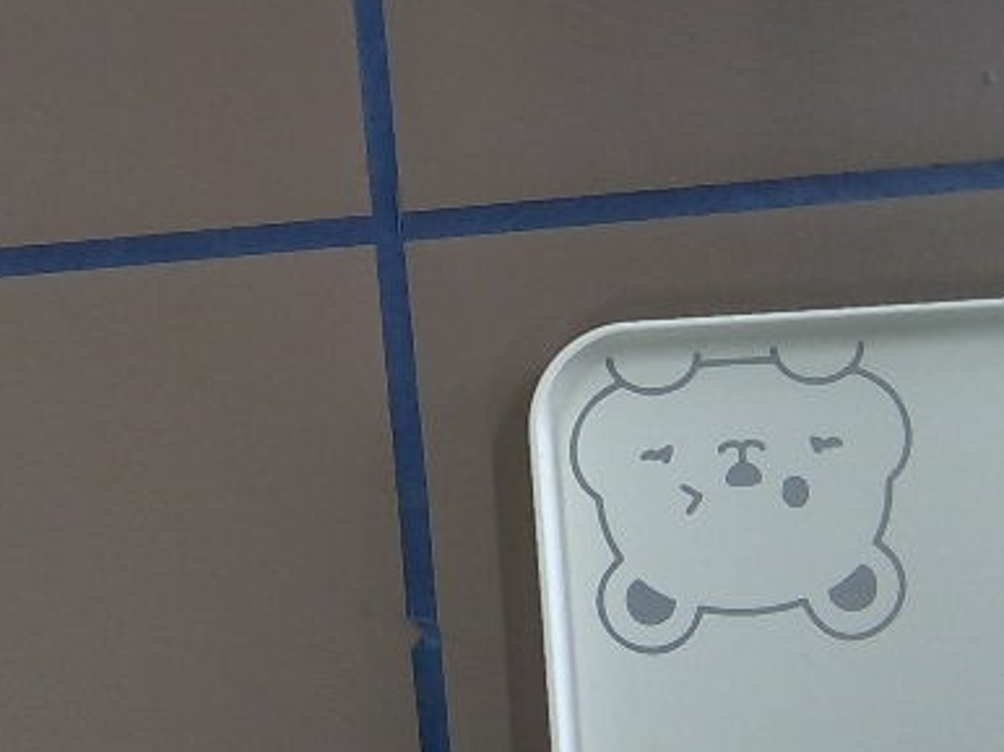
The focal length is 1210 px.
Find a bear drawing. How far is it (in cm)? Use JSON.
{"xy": [737, 477], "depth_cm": 40.3}
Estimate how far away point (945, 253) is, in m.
0.41
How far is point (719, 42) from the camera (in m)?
0.41
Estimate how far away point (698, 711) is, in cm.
40.0
